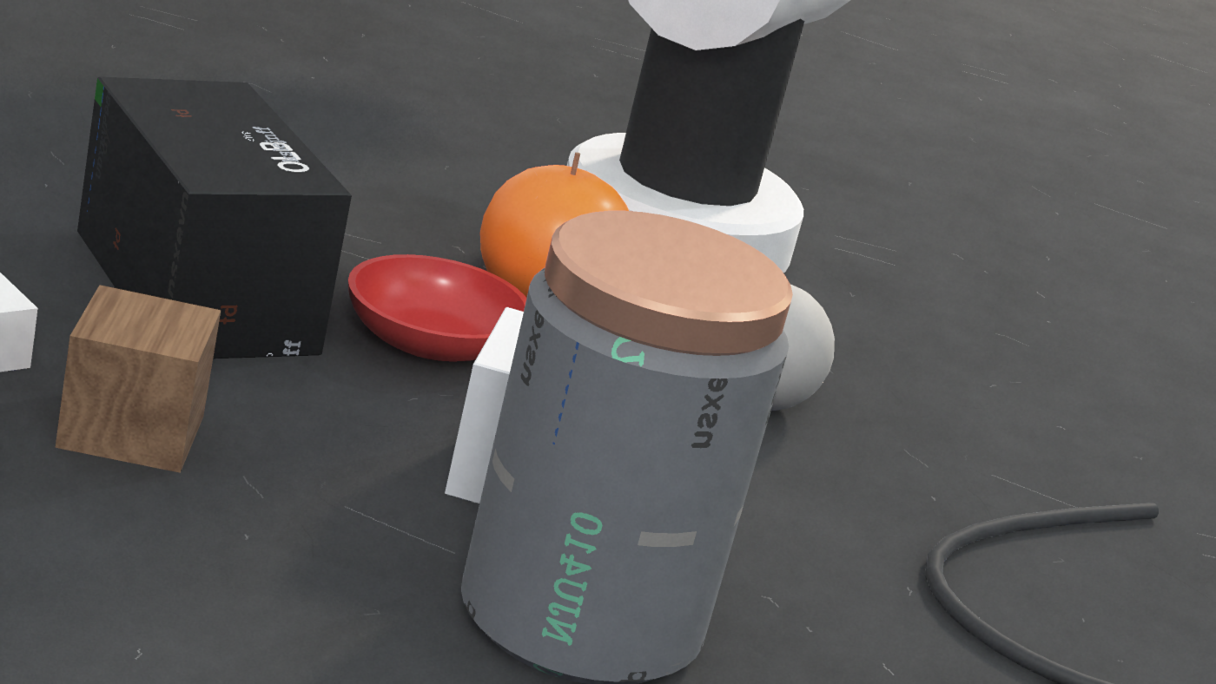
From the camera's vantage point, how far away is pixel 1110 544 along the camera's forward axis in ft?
2.918

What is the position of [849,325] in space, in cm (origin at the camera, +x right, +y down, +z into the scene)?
(11.8, -0.8, 104.0)

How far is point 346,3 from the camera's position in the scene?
4.363 feet

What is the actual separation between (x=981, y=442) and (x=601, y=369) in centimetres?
34.2

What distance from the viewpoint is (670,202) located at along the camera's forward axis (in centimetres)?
103.7

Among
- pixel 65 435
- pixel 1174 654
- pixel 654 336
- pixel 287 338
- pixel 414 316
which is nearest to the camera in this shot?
pixel 654 336

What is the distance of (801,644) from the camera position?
76.2 centimetres

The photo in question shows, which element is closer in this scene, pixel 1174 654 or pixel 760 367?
pixel 760 367

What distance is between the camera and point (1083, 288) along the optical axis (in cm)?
116.3

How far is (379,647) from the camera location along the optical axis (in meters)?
0.701

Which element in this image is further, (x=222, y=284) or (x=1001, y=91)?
(x=1001, y=91)

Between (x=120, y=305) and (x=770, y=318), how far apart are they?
257 mm

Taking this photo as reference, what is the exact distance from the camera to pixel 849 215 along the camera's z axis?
118.4cm

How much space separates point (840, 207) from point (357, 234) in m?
0.312

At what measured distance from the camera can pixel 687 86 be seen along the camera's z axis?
1024 millimetres

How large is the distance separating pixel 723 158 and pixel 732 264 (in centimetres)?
35.1

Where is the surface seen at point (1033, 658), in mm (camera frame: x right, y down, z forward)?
(155, 116, 778)

